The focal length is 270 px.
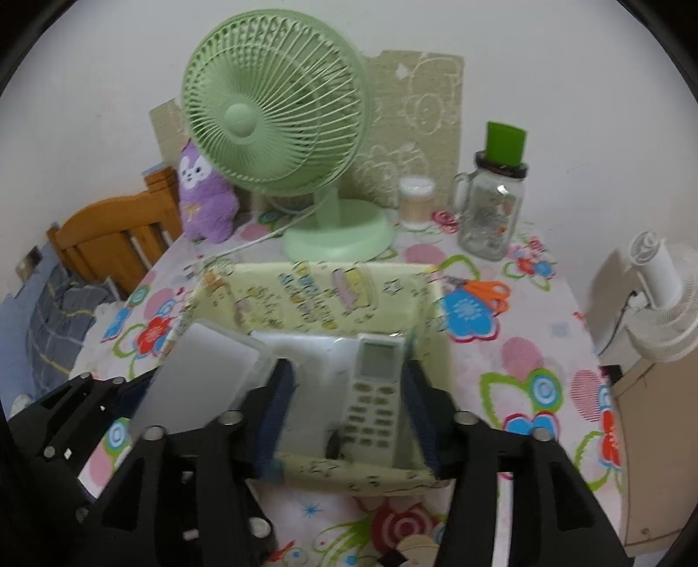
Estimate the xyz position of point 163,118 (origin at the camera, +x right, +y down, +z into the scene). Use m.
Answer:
(-0.376, -0.369, 0.358)

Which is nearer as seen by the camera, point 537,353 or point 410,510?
point 410,510

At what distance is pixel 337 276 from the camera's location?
0.210 meters

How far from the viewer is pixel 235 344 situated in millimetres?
119

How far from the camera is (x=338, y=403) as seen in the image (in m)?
0.220

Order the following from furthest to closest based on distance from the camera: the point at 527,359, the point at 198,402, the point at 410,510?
1. the point at 527,359
2. the point at 410,510
3. the point at 198,402

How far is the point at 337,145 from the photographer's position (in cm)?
21.5

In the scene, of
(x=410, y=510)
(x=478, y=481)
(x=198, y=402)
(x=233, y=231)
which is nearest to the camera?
(x=478, y=481)

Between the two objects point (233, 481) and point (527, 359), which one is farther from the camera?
point (527, 359)

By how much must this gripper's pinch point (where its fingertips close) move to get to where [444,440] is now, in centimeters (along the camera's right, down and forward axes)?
(2.8, 0.6, -6.0)

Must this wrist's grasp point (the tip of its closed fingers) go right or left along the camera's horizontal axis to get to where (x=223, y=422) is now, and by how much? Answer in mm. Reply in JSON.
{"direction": "left", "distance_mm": 40}

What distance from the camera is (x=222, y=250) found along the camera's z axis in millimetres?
421

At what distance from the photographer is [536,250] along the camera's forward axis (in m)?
0.351

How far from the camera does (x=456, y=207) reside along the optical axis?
0.441 meters

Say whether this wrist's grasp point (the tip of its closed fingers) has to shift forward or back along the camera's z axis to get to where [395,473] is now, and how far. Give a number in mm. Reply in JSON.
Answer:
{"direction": "back", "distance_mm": 26}

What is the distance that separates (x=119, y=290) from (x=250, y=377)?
3.337 ft

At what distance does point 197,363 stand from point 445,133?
0.447m

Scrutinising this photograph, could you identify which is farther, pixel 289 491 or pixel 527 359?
pixel 527 359

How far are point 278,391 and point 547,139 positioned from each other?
0.527m

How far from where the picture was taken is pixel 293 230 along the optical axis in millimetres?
398

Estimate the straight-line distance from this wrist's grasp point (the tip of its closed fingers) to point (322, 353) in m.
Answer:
0.129

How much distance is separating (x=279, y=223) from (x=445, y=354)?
394 mm

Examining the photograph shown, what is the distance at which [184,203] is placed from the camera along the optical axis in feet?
1.302

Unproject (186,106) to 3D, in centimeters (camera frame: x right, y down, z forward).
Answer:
(-18.1, -21.7, 20.4)

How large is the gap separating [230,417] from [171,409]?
5.5cm

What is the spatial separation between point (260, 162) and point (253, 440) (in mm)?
245

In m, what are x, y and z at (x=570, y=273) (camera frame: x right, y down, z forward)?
(0.539, -0.060, 0.481)
